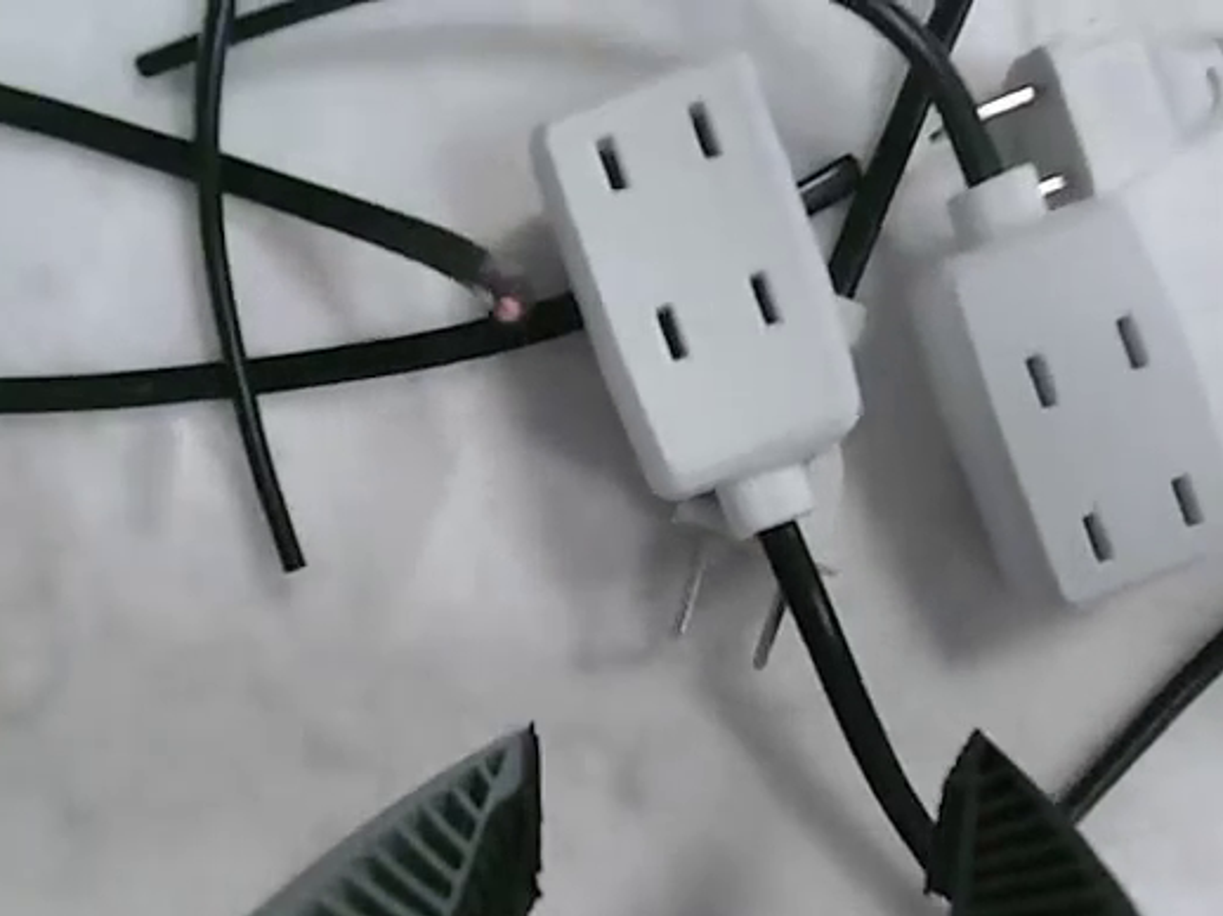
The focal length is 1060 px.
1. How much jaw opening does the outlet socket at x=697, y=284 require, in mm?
30
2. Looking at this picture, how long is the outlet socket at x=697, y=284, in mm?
50
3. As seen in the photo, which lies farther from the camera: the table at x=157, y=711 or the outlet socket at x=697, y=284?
table
